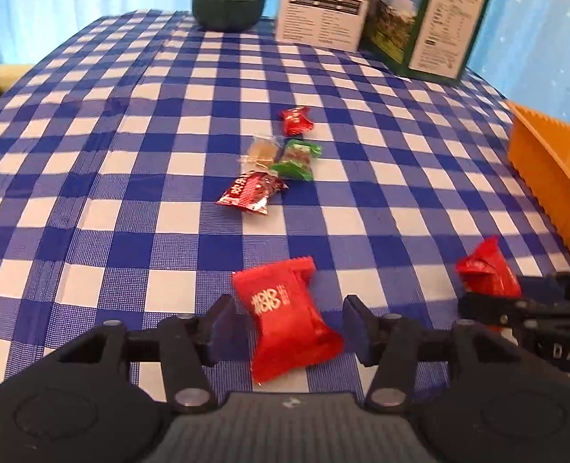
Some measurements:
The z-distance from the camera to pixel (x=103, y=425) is 4.8 centimeters.
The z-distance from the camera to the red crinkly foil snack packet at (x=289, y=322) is 14.4 centimeters.
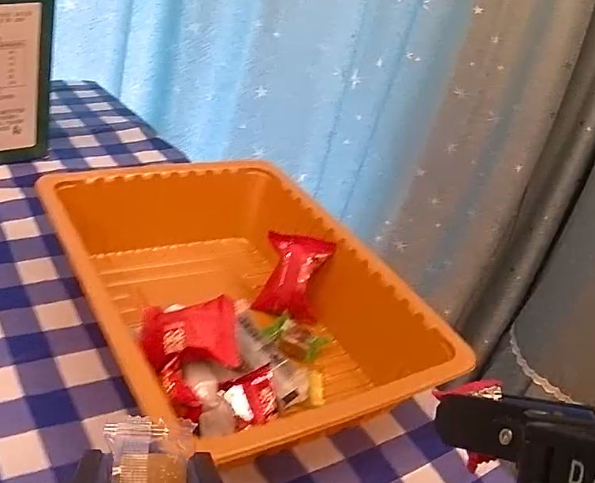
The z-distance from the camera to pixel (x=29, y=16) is 47.1 centimeters.
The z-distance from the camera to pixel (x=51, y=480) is 27.1 centimeters.
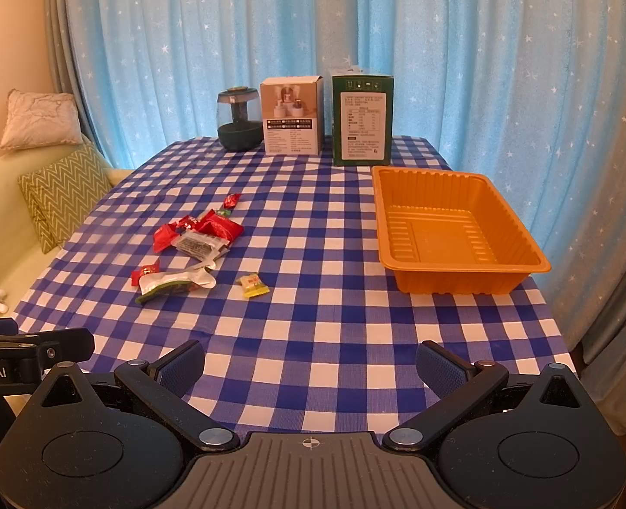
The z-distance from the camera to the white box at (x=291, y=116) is 70.9 centimeters.
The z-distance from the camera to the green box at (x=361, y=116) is 62.2 centimeters.
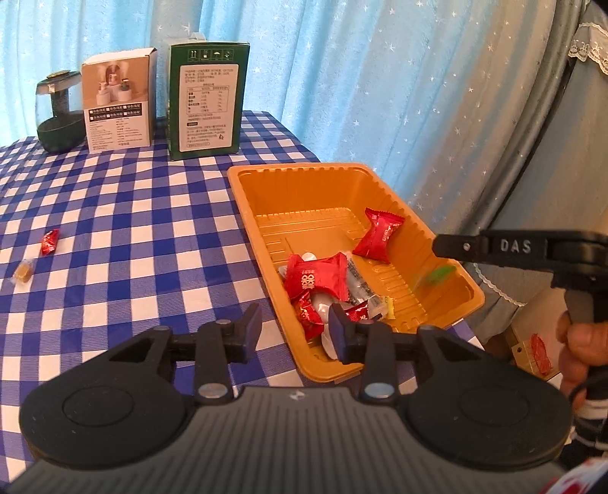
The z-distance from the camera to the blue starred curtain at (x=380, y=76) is 68.8 centimeters.
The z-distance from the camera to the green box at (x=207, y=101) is 39.8 centimeters.
